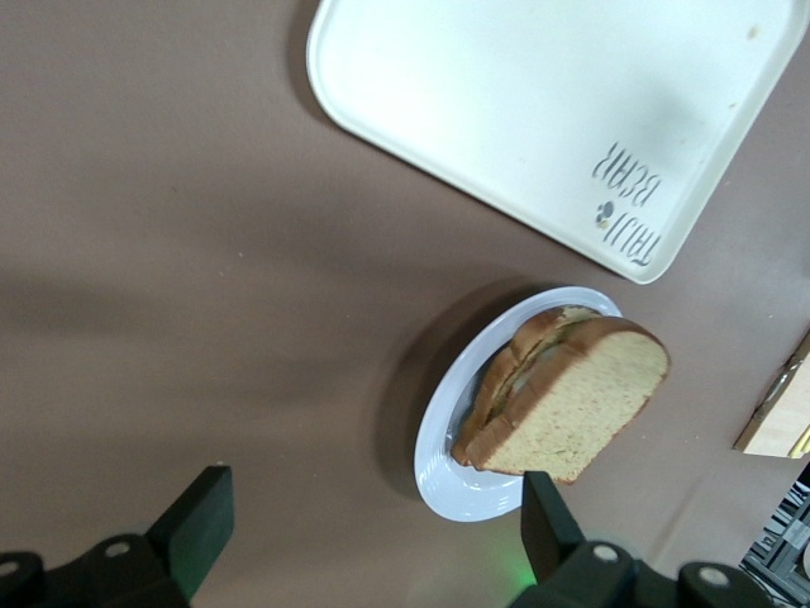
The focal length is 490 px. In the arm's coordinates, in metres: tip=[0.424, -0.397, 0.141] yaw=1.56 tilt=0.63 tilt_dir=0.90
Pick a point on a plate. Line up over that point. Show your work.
Plate: pixel (465, 494)
Going straight down, the gripper lands at: (259, 321)
Offset right in the picture ≈ 0.135 m
Offset up in the picture ≈ -0.190 m
Picture right, in the arm's axes = (cos(yaw), sin(yaw)) = (cos(1.56), sin(1.56)) = (0.011, 1.000)
Picture up, in the arm's axes = (-sin(yaw), cos(yaw)) = (-1.000, 0.011)
Move = offset right × picture right + offset up × picture up = 0.135 × (0.011, 1.000) + (-0.190) × (-1.000, 0.011) = (0.191, 0.133) m
New position = tip + move = (0.424, -0.397) + (0.191, 0.133) = (0.615, -0.264) m
Length of the move = √(0.191² + 0.133²) = 0.233 m
Lined up to begin with (within 0.02 m)? 0.233 ≥ 0.02, so no
